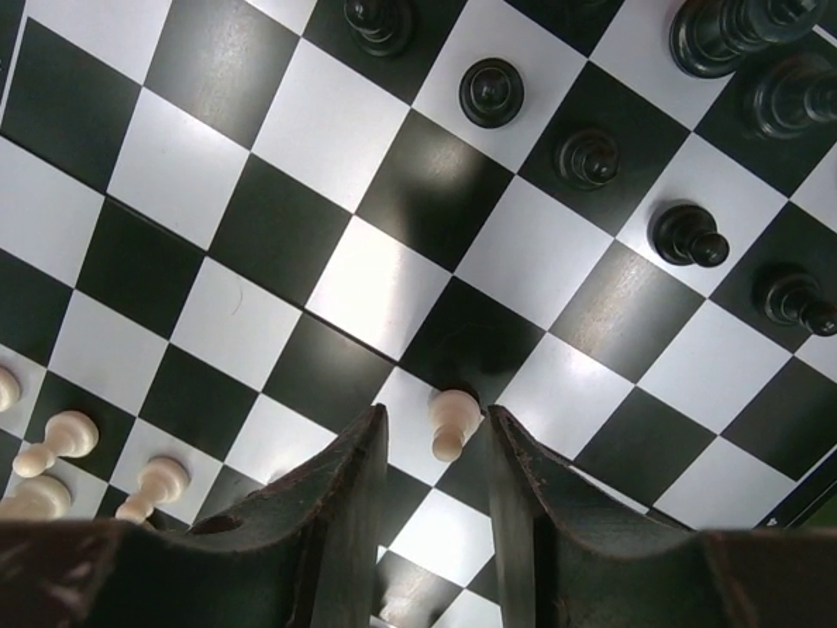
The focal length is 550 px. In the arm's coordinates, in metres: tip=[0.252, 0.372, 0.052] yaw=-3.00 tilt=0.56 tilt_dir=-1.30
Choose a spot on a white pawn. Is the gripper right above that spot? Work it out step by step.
White pawn: pixel (71, 432)
Spot straight below the gripper: (441, 396)
Gap right in the picture ≈ -0.120 m
Gap up in the picture ≈ -0.018 m
Picture right, in the arm's axes = (cos(yaw), sin(yaw)) = (cos(-3.00), sin(-3.00)) = (-0.990, -0.141)
Picture up, in the arm's axes = (-sin(yaw), cos(yaw)) = (0.141, -0.990)
Move = gap right · picture right + gap up · picture up = -0.120 · (-0.990, -0.141) + (-0.018) · (0.141, -0.990) = (0.116, 0.035) m
Goal = tip + move = (0.252, 0.372) + (0.116, 0.035) = (0.368, 0.407) m
Length of the move = √(0.116² + 0.035²) = 0.121 m
Lined up (within 0.02 m)? 0.121 ≥ 0.02, so no
